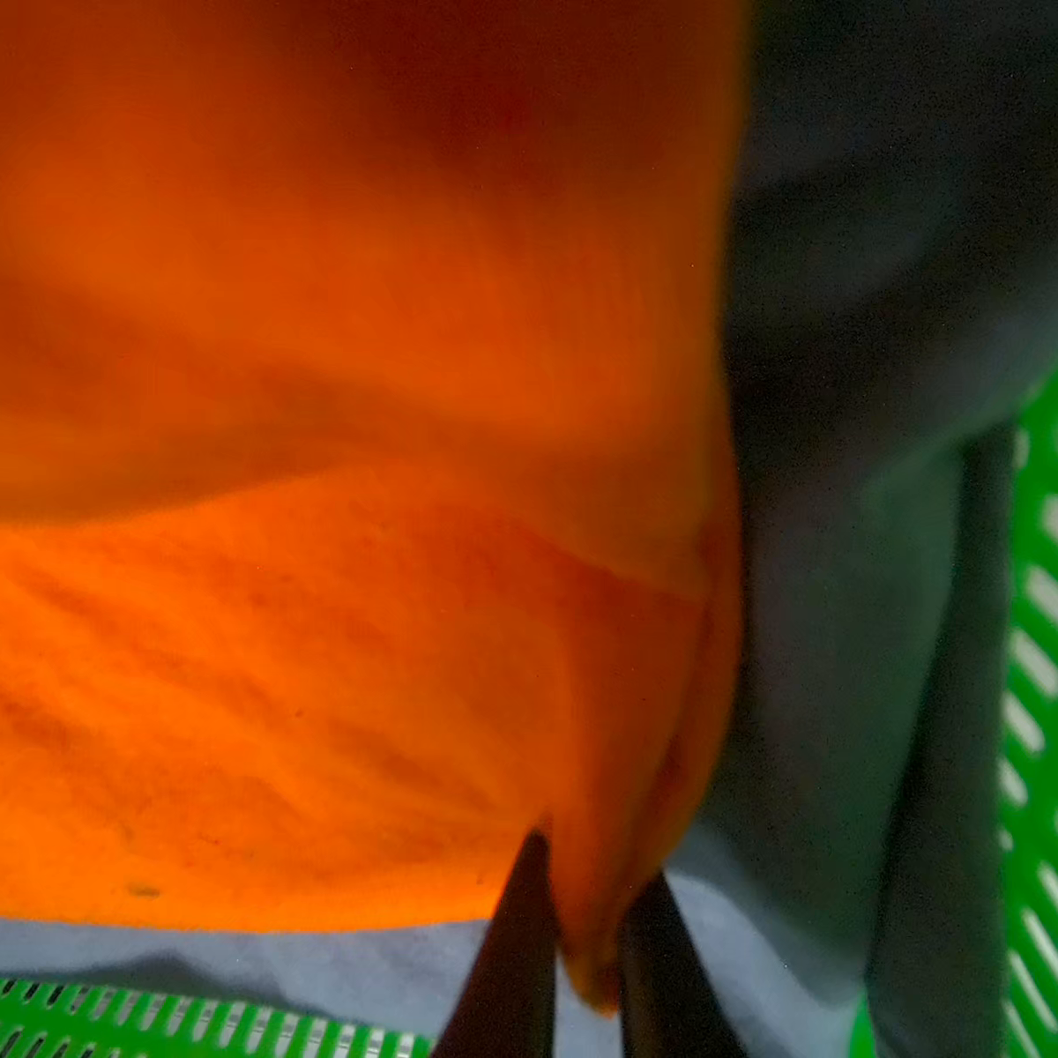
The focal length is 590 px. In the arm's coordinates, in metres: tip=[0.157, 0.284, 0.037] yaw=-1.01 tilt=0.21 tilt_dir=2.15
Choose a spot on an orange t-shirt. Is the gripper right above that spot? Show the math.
Orange t-shirt: at (126, 578)
Going straight down, the gripper lands at: (583, 864)
Offset right in the picture ≈ -0.067 m
Offset up in the picture ≈ 0.043 m
Picture right, in the arm's axes = (cos(yaw), sin(yaw)) = (cos(-1.01), sin(-1.01)) = (0.532, -0.847)
Picture up, in the arm's axes = (-sin(yaw), cos(yaw)) = (0.847, 0.532)
Move = offset right × picture right + offset up × picture up = -0.067 × (0.532, -0.847) + 0.043 × (0.847, 0.532) = (0.001, 0.080) m
New position = tip + move = (0.157, 0.284) + (0.001, 0.080) = (0.158, 0.364) m
Length of the move = √(0.001² + 0.080²) = 0.080 m
Lined up (within 0.02 m)? 0.080 ≥ 0.02, so no
